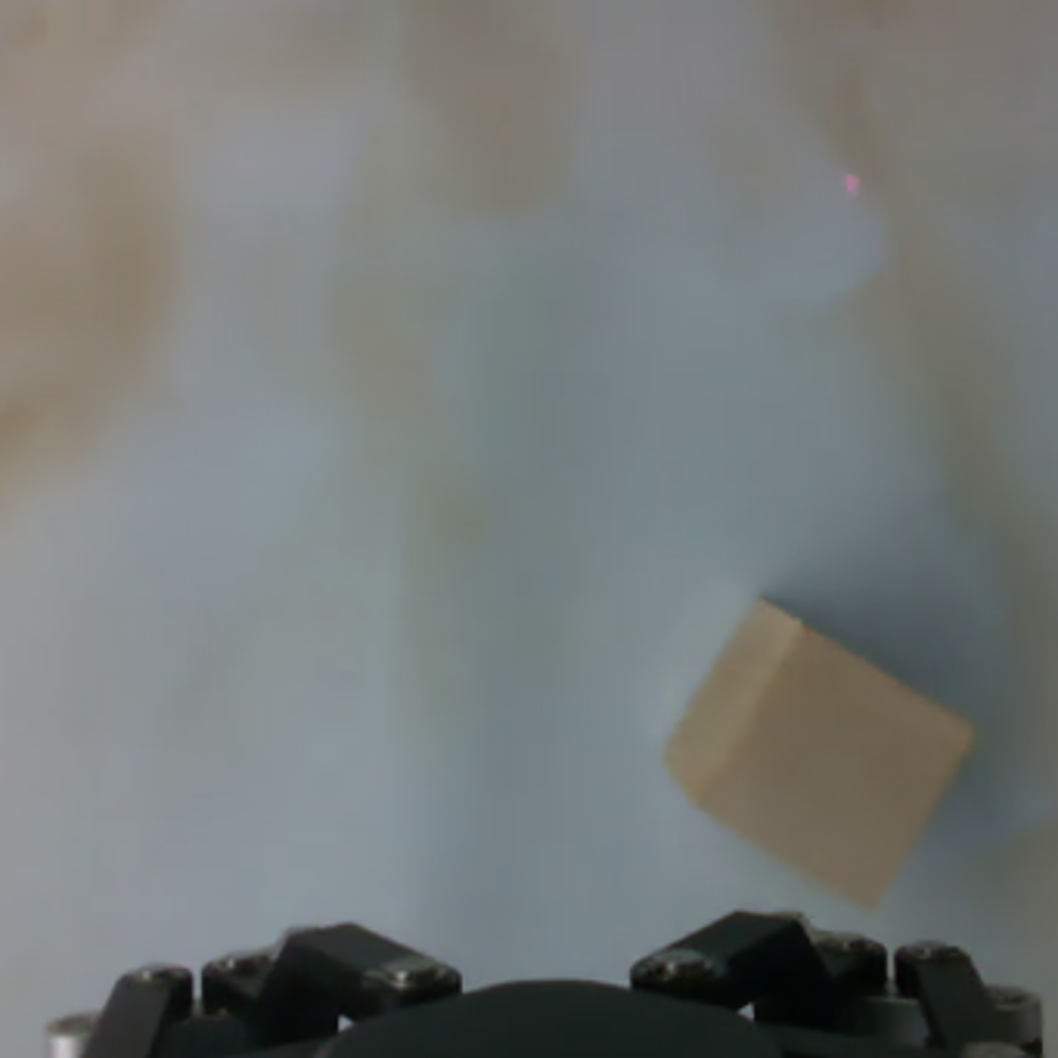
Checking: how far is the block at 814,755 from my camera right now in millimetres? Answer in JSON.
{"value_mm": 372}
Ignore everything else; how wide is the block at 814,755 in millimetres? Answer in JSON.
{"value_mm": 76}
